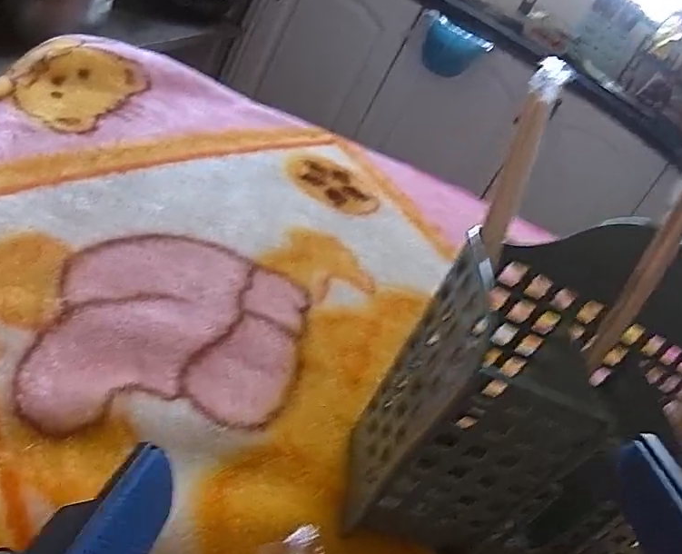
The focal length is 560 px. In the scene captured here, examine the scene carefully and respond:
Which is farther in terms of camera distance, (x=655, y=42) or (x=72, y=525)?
(x=655, y=42)

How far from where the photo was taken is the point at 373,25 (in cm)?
140.7

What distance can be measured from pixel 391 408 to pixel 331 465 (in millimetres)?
44

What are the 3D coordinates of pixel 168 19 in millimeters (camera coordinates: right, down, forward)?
(-415, -606, 1182)

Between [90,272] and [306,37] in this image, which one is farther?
[306,37]

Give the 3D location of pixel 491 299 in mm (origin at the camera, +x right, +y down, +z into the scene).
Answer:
(50, 7, 182)

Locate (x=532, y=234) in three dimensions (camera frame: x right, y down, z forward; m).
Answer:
(0.223, -0.051, 0.630)

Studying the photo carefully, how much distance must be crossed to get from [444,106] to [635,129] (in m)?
0.544

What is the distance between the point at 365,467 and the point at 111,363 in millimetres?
123

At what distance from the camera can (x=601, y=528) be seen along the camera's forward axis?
218mm

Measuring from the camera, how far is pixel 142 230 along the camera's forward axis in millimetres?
325

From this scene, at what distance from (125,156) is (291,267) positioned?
0.493 feet

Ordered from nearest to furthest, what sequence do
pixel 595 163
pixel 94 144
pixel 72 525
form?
pixel 72 525 < pixel 94 144 < pixel 595 163

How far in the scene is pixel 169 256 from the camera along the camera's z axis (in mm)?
317

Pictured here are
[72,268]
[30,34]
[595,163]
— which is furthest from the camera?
[595,163]

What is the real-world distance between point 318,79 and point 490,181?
568 mm

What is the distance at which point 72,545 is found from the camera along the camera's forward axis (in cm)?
7.2

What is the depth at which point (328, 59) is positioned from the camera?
4.851ft

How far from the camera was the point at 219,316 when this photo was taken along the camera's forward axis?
29.8cm

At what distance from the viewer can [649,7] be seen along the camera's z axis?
168.1 centimetres

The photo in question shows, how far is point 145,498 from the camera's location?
0.316 ft

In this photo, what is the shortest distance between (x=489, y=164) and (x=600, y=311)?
135.7 centimetres

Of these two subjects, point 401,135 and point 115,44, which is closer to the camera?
point 115,44
